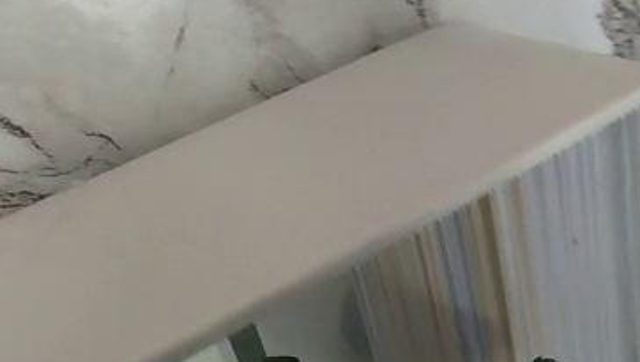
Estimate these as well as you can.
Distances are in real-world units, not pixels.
The spot at pixel (30, 7) and the spot at pixel (280, 101) sit about 0.049 metres from each other.
The camera sees the spot at pixel (442, 6) at a depth of 0.187 metres.
In camera coordinates, the spot at pixel (30, 7) has a depth of 0.156 metres.
Seen from the camera, the spot at pixel (338, 348) lies at a depth of 0.152 metres.
